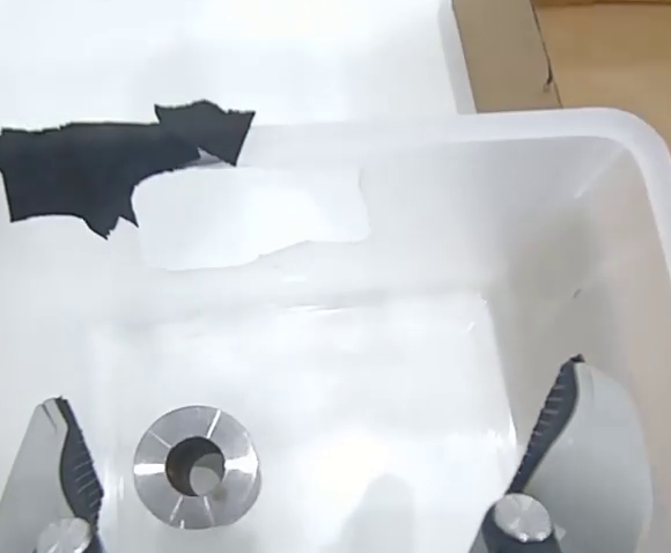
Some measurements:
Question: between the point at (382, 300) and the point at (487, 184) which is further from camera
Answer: Ranking the point at (382, 300) and the point at (487, 184) by depth, the farther comes out as the point at (382, 300).

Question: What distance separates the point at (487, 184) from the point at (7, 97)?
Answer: distance from the point at (487, 184) to the point at (7, 97) is roughly 22.7 cm

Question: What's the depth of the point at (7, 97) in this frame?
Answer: The estimated depth of the point at (7, 97) from the camera is 26.8 cm.

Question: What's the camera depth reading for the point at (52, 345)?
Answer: The camera is separated from the point at (52, 345) by 21.2 cm.

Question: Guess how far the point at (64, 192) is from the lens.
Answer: The point at (64, 192) lies at roughly 15.2 cm from the camera.

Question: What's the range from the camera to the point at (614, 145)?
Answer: The photo places the point at (614, 145) at a depth of 15.9 cm.

